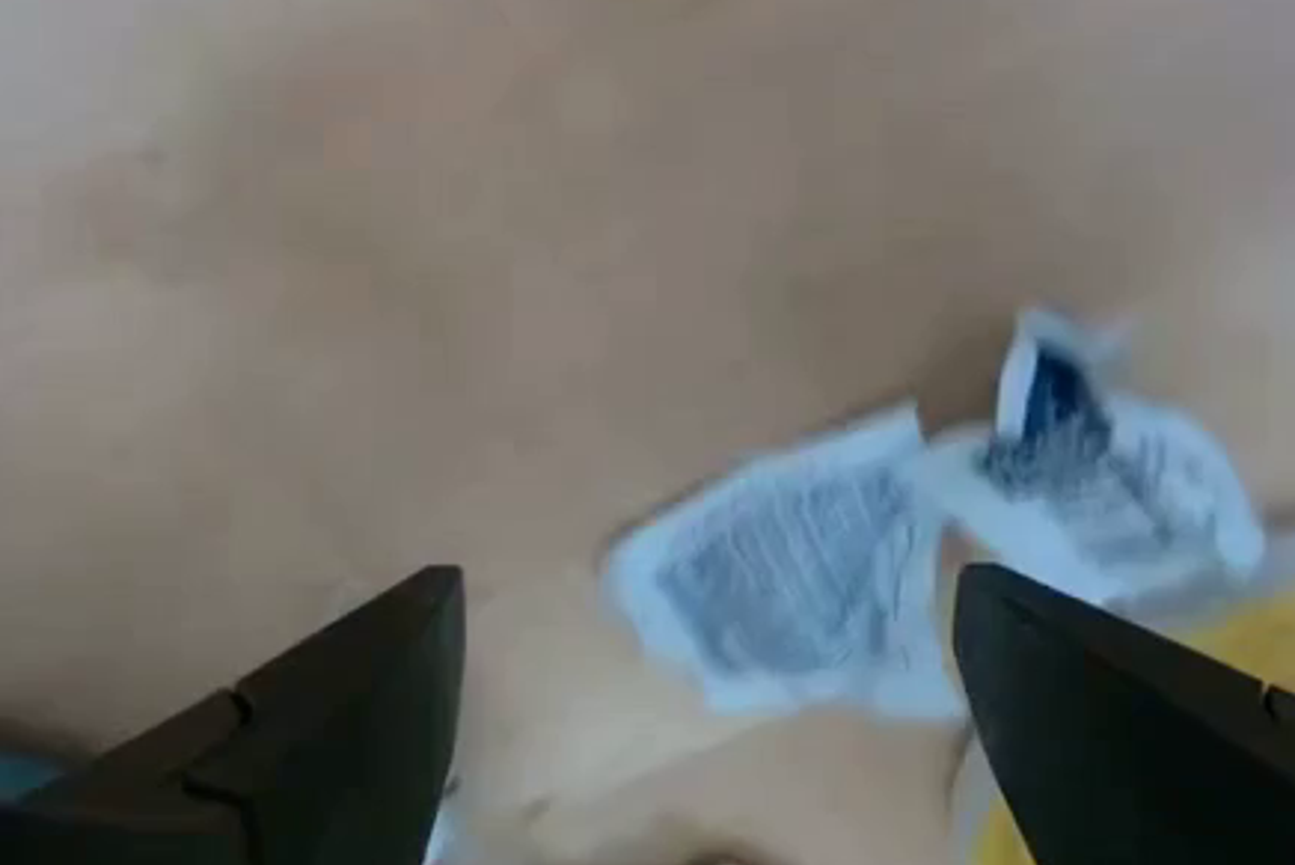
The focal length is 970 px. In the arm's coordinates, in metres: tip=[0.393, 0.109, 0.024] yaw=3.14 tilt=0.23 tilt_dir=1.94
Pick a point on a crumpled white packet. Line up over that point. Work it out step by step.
Crumpled white packet: at (788, 566)
Going straight down, the gripper lands at: (677, 478)
Offset right in the picture ≈ 0.015 m
Offset up in the picture ≈ -0.015 m
Picture right, in the arm's axes = (cos(yaw), sin(yaw)) = (cos(3.14), sin(3.14)) = (-1.000, 0.002)
Picture up, in the arm's axes = (-sin(yaw), cos(yaw)) = (-0.002, -1.000)
Move = offset right × picture right + offset up × picture up = 0.015 × (-1.000, 0.002) + (-0.015) × (-0.002, -1.000) = (-0.015, 0.015) m
New position = tip + move = (0.393, 0.109) + (-0.015, 0.015) = (0.378, 0.124) m
Length of the move = √((-0.015)² + 0.015²) = 0.021 m
Lined up already (within 0.02 m)? 0.021 ≥ 0.02, so no
